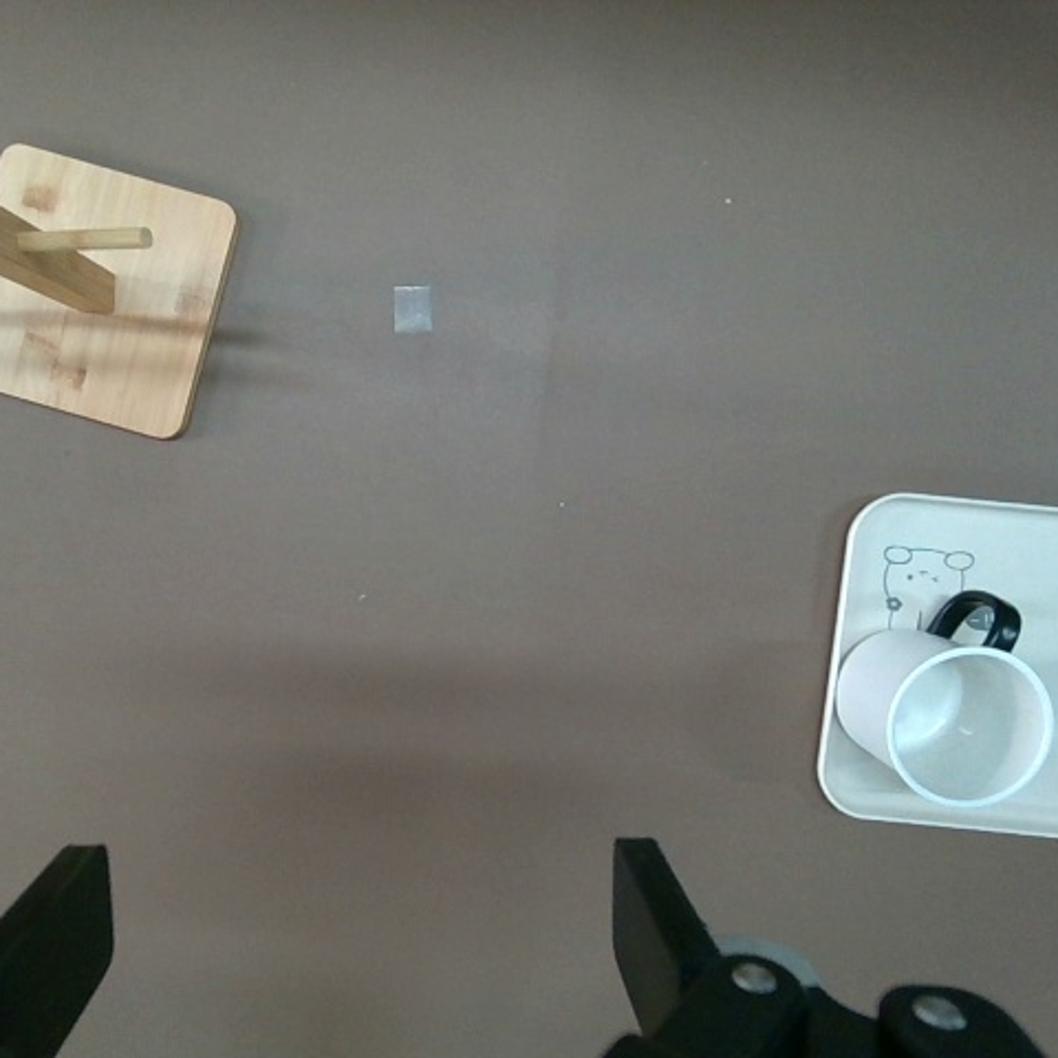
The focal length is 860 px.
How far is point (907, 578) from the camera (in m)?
0.568
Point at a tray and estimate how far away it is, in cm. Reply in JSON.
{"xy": [915, 549], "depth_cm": 56.6}
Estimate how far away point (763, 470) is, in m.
0.568
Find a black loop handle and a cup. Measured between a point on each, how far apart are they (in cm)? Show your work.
Black loop handle: at (966, 605), depth ≈ 53.6 cm
Cup: at (951, 715), depth ≈ 55.5 cm
Offset in the image plane ≈ 7.4 cm
Depth offset = 55.5 - 53.6 = 1.9 cm
Total distance = √(offset in the image plane² + depth offset²) = √(7.4² + 1.9²) = 7.6 cm
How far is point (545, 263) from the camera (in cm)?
56.3
